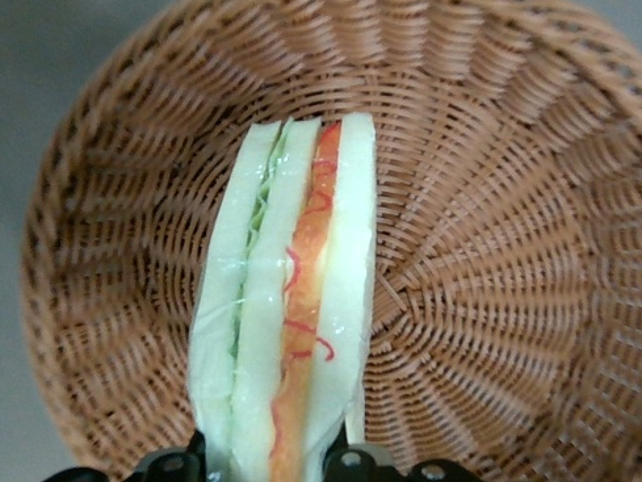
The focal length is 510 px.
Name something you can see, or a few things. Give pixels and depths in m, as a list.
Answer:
- triangular white-bread sandwich (290, 326): 0.135 m

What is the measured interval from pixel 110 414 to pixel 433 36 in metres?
0.226

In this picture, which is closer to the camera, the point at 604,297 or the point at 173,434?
the point at 604,297

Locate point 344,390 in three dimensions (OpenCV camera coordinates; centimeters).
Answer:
(0.6, 3.8, 13.0)

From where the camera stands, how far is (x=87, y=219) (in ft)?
0.747

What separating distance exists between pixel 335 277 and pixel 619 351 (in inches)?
6.48

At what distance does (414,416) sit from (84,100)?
0.212 metres

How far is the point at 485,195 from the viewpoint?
9.06 inches

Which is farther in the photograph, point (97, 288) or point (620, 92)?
point (97, 288)

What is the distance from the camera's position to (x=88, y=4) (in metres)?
0.244

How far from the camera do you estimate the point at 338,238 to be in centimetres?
14.5

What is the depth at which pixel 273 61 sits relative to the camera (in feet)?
0.712

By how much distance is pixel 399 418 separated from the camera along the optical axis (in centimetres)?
26.5

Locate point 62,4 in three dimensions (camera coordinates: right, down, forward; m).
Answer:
(-0.123, -0.113, 0.246)

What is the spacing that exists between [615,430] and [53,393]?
253 millimetres

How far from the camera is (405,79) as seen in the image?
0.733 feet

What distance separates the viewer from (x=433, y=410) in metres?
0.262

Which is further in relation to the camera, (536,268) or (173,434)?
(173,434)
